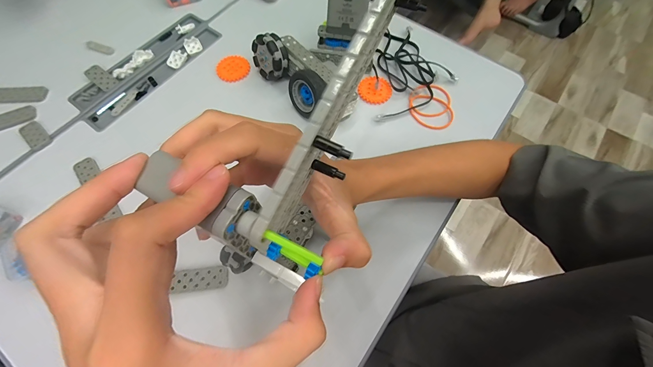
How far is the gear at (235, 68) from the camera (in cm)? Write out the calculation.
Edge pixels: (215, 68), (250, 68)
Actual span ≈ 5.6 cm
Apparent span = 250 - 215 = 35 px
Focal length ≈ 280 px
Distance from the camera = focal length × actual span / apparent span = 280 × 5.6 / 35 = 44.8 cm
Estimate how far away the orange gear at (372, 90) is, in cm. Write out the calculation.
Edge pixels: (357, 90), (392, 90)
Actual span ≈ 5.4 cm
Apparent span = 392 - 357 = 35 px
Distance from the camera = focal length × actual span / apparent span = 280 × 5.4 / 35 = 43.2 cm
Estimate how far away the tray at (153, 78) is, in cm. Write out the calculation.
Edge pixels: (86, 118), (207, 23)
Actual span ≈ 24.6 cm
Apparent span = √((207 - 86)² + (118 - 23)²) = 154 px
Distance from the camera = focal length × actual span / apparent span = 280 × 24.6 / 154 = 44.7 cm
